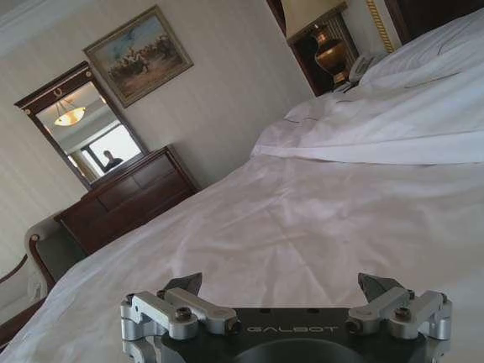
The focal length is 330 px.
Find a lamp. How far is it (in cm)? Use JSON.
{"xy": [71, 117], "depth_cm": 309.0}
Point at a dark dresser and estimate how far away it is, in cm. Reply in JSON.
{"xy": [154, 184], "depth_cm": 295.1}
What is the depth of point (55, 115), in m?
3.053
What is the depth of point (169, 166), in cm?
294.0
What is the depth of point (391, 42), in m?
1.906
